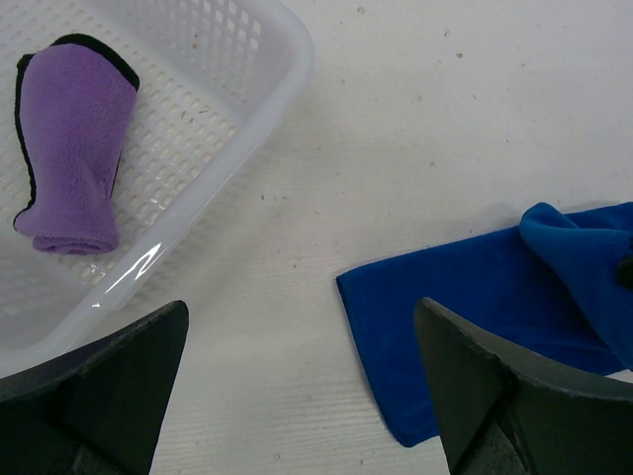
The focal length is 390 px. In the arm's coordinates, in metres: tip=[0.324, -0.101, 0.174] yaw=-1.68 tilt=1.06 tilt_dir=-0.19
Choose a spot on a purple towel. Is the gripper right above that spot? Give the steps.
Purple towel: pixel (75, 88)
Going straight down, the gripper lands at: (280, 314)
Error right in the image ≈ -0.141 m
Error up in the image ≈ 0.142 m
Image right, in the arm's axes = (cos(yaw), sin(yaw)) = (cos(-1.68), sin(-1.68)) = (-0.109, -0.994)
Image up, in the arm's axes = (-sin(yaw), cos(yaw)) = (0.994, -0.109)
Move = error right × image right + error up × image up = -0.141 × (-0.109, -0.994) + 0.142 × (0.994, -0.109) = (0.157, 0.125) m
Goal = tip + move = (0.324, -0.101) + (0.157, 0.125) = (0.481, 0.024) m
Length of the move = √(0.157² + 0.125²) = 0.201 m
Lined up (within 0.02 m)? 0.201 ≥ 0.02, so no
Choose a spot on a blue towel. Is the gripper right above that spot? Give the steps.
Blue towel: pixel (535, 282)
Going straight down, the gripper lands at: (280, 314)
Error right in the image ≈ 0.226 m
Error up in the image ≈ 0.029 m
Image right, in the arm's axes = (cos(yaw), sin(yaw)) = (cos(-1.68), sin(-1.68)) = (-0.109, -0.994)
Image up, in the arm's axes = (-sin(yaw), cos(yaw)) = (0.994, -0.109)
Move = error right × image right + error up × image up = 0.226 × (-0.109, -0.994) + 0.029 × (0.994, -0.109) = (0.004, -0.228) m
Goal = tip + move = (0.324, -0.101) + (0.004, -0.228) = (0.328, -0.329) m
Length of the move = √(0.004² + (-0.228)²) = 0.228 m
Lined up (within 0.02 m)? 0.228 ≥ 0.02, so no
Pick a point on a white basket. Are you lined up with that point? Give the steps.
White basket: pixel (221, 64)
Going straight down, the gripper lands at: (280, 314)
Error right in the image ≈ -0.053 m
Error up in the image ≈ 0.189 m
Image right, in the arm's axes = (cos(yaw), sin(yaw)) = (cos(-1.68), sin(-1.68)) = (-0.109, -0.994)
Image up, in the arm's axes = (-sin(yaw), cos(yaw)) = (0.994, -0.109)
Move = error right × image right + error up × image up = -0.053 × (-0.109, -0.994) + 0.189 × (0.994, -0.109) = (0.194, 0.032) m
Goal = tip + move = (0.324, -0.101) + (0.194, 0.032) = (0.518, -0.069) m
Length of the move = √(0.194² + 0.032²) = 0.197 m
Lined up (within 0.02 m)? 0.197 ≥ 0.02, so no
